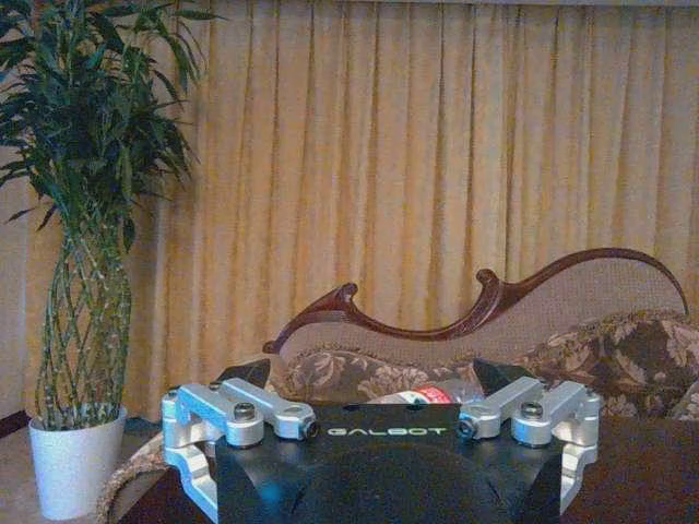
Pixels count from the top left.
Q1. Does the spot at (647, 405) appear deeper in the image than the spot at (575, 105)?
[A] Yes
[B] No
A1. B

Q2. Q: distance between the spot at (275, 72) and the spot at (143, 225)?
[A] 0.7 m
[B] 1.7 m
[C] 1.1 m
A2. C

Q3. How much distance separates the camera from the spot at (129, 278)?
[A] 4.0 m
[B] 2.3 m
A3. B

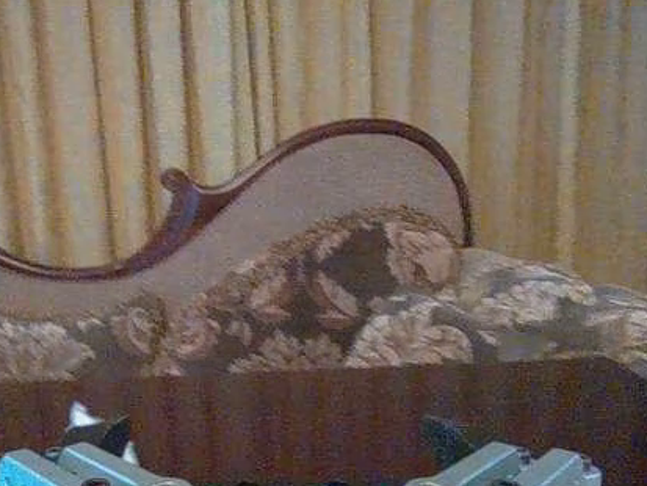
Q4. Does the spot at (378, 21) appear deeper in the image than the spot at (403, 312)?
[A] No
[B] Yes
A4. B

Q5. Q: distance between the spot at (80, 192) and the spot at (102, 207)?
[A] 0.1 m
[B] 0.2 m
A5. A

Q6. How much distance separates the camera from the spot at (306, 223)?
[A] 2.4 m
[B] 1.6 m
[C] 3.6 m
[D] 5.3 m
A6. B

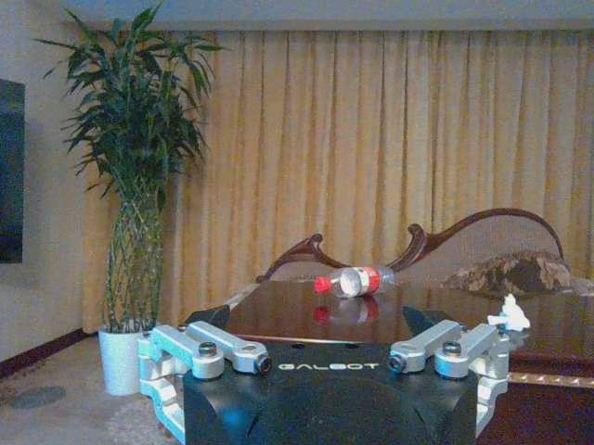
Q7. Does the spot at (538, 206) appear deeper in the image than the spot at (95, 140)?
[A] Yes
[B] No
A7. A

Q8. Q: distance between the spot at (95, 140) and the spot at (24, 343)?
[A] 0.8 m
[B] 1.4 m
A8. B

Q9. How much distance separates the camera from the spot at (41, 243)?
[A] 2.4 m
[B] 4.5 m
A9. A

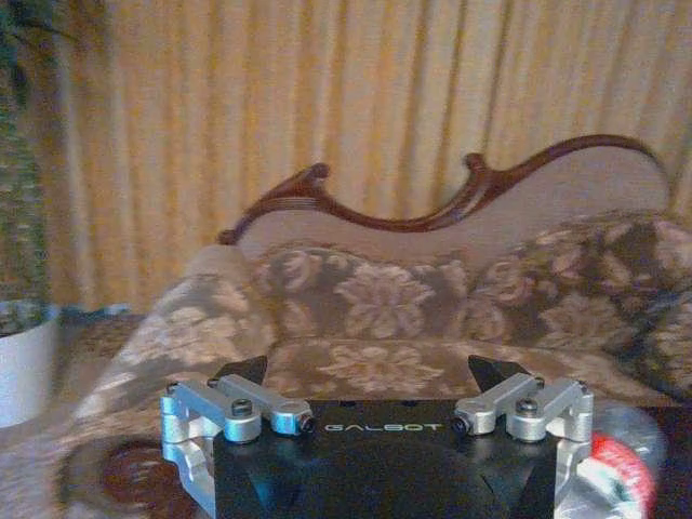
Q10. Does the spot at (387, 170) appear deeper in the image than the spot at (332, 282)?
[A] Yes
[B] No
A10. A

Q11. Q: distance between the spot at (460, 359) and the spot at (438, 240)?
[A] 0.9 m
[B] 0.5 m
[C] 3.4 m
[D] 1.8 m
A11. B

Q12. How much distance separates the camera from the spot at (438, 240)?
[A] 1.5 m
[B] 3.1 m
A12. A

